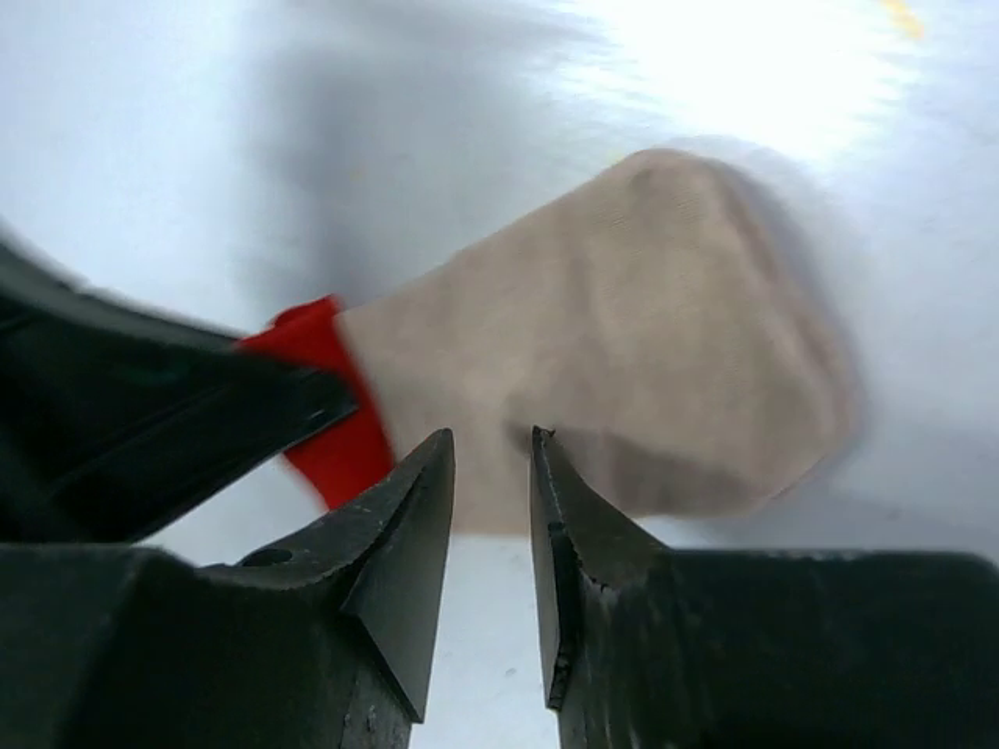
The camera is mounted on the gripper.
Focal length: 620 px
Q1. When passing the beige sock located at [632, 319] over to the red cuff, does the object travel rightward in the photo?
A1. No

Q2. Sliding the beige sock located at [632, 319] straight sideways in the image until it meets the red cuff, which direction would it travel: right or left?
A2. Left

